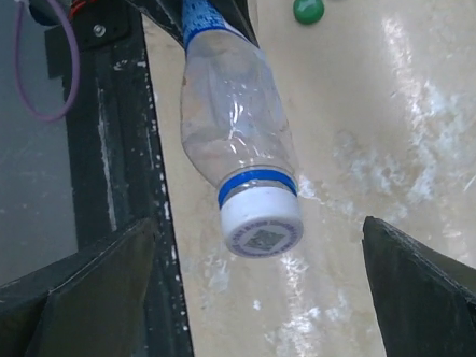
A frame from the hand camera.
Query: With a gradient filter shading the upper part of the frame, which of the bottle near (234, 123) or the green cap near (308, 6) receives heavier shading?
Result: The green cap
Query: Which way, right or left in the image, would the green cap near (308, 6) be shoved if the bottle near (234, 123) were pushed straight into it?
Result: Right
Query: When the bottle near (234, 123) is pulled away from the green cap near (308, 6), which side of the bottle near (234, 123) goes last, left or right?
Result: Right
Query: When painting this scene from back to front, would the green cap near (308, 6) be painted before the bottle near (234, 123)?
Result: Yes
